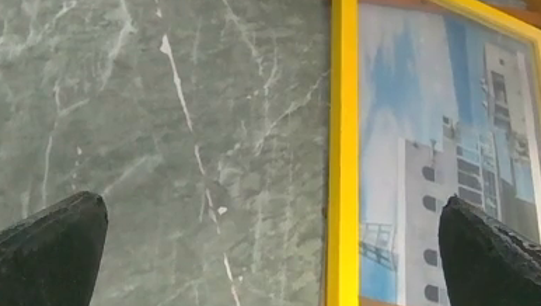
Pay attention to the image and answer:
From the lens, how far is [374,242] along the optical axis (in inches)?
23.14

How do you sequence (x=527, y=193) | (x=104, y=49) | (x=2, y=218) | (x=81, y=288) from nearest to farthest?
1. (x=81, y=288)
2. (x=2, y=218)
3. (x=104, y=49)
4. (x=527, y=193)

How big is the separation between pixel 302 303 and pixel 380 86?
10.59 inches

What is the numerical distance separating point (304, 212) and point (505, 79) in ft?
1.28

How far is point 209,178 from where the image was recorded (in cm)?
53.6

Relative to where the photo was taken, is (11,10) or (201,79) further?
(201,79)

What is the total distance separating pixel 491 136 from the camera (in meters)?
0.73

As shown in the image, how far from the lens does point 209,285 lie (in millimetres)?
500

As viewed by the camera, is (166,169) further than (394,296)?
No

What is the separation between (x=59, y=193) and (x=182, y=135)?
11.9 centimetres

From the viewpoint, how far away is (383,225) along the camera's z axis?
0.60 m

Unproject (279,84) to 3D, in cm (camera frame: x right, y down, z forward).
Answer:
(1.0, -6.9, 61.4)

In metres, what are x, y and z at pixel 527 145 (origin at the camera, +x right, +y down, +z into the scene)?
(0.329, -0.010, 0.759)

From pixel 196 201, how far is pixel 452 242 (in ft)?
1.32

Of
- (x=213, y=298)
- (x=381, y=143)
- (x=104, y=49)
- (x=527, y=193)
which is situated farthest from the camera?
(x=527, y=193)

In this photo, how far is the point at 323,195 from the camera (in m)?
0.59

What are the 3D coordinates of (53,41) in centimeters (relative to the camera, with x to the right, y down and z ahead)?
(-18.4, -9.5, 51.8)

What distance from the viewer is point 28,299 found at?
0.11 metres

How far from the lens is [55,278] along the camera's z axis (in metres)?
0.12

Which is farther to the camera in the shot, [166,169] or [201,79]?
[201,79]

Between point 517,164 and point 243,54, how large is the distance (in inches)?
14.74

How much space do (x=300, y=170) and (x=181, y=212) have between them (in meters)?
0.13

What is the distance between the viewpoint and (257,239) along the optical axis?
0.54 meters
